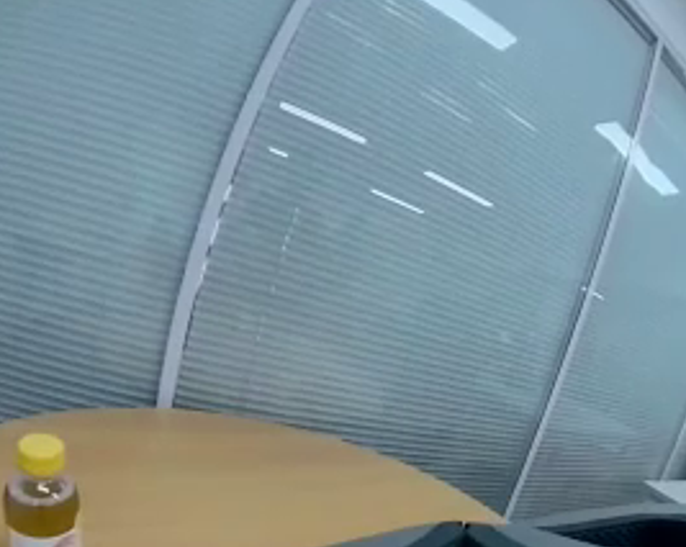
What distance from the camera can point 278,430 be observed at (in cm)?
86.0

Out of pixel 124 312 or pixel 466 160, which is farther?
pixel 466 160

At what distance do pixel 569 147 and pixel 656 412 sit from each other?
1.25 meters

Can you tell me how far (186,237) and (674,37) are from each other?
1.86m

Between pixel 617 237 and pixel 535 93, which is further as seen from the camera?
pixel 617 237

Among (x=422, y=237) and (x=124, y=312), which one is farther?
(x=422, y=237)

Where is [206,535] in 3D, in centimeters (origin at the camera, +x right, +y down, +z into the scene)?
(-19.9, 33.1, 45.5)

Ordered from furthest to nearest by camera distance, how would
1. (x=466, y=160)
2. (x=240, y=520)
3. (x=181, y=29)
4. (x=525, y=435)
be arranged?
(x=525, y=435)
(x=466, y=160)
(x=181, y=29)
(x=240, y=520)

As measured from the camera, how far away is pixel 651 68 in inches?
42.94

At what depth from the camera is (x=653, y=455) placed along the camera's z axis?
1.31 meters

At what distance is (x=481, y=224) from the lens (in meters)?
1.00

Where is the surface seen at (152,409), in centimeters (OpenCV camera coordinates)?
(-41.2, 27.0, 79.7)

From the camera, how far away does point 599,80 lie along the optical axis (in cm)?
104.9

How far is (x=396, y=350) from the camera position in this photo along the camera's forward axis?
971 mm

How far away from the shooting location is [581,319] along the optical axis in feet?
3.59

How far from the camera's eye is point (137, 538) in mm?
416

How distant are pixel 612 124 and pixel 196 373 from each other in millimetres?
1422

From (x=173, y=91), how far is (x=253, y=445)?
2.420 feet

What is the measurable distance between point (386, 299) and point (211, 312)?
0.40m

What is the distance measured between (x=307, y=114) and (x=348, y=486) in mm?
778

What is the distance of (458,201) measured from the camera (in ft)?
3.19

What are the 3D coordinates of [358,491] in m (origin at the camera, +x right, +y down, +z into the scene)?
(0.012, 0.400, 0.658)

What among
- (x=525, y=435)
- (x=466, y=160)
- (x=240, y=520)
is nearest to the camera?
(x=240, y=520)
